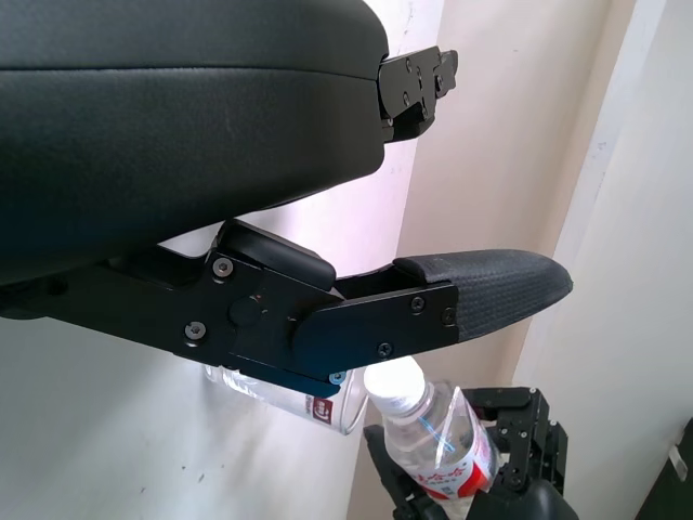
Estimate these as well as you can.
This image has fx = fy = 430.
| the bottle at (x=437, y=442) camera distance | 234 mm. |
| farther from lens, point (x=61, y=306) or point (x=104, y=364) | Point (x=104, y=364). |
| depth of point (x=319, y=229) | 355 mm. |
